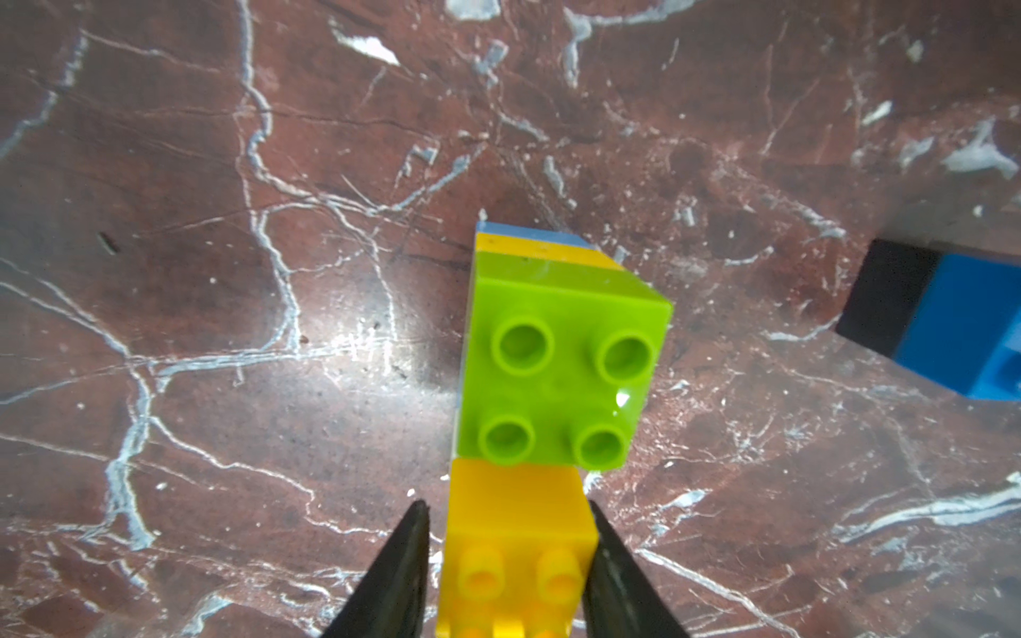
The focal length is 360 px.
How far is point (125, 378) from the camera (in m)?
0.117
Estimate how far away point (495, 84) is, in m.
0.095
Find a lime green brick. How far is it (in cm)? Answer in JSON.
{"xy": [565, 324], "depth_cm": 6.7}
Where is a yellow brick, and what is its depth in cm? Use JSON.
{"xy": [522, 537], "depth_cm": 7.4}
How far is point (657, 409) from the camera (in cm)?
13.4
